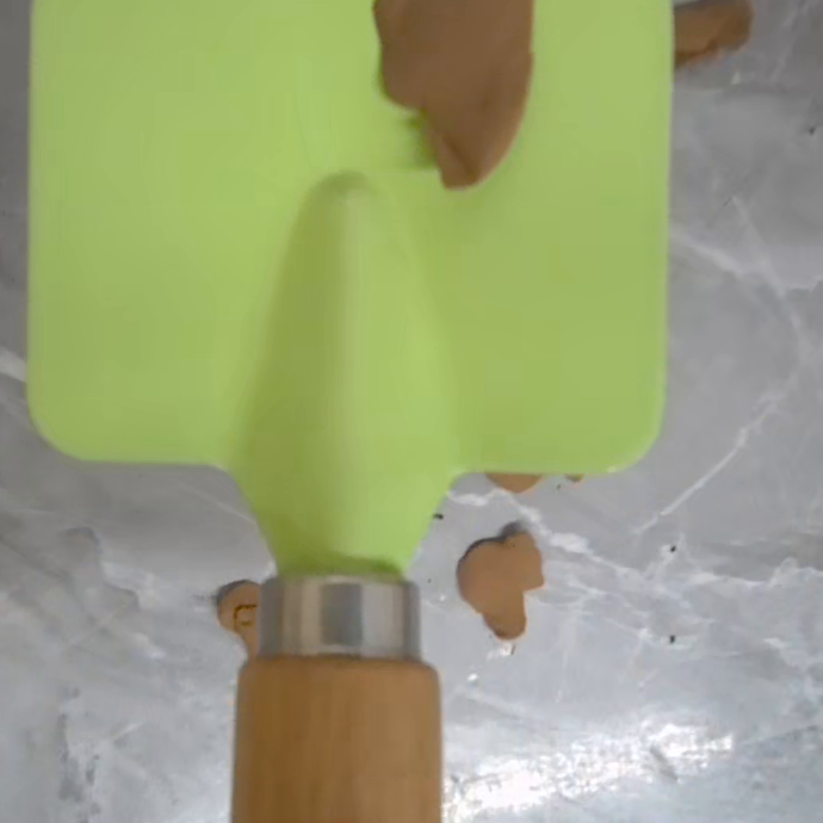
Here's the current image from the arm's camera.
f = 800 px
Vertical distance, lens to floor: 8.5 inches
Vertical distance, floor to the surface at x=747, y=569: 0.0 inches
